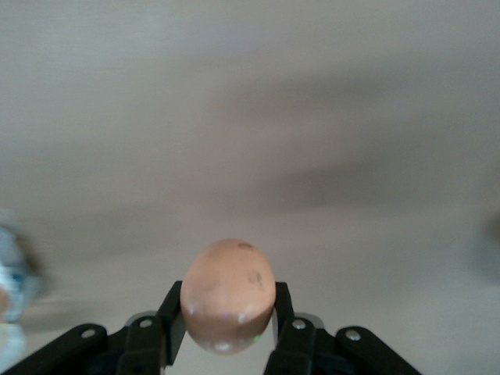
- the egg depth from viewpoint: 5 in
